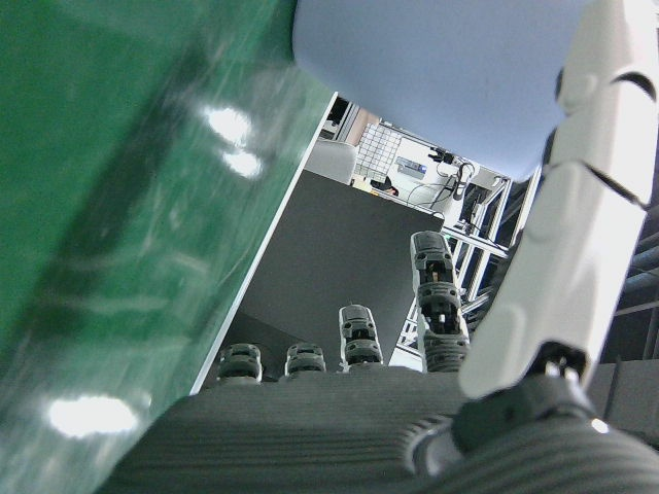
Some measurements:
Q1. For this image, determine the depth of the cup near <442, 73>. Report lengths in centimetres.
A1. 13.8cm.

Q2. If I drew a straight line from the cup near <442, 73> to the surface at <26, 170>, how long would it be? Report lengths in centimetres.
A2. 11.3cm.

Q3. Of the two, the surface at <26, 170> and the surface at <142, 334>, which one is farther back?
A3. The surface at <142, 334>.

Q4. Find the depth of the surface at <456, 80>. Report lengths in centimetres.
A4. 13.9cm.

Q5. Ranking the surface at <628, 93> and the surface at <227, 104> by distance from the camera, which comes out farther?
A5. The surface at <227, 104>.

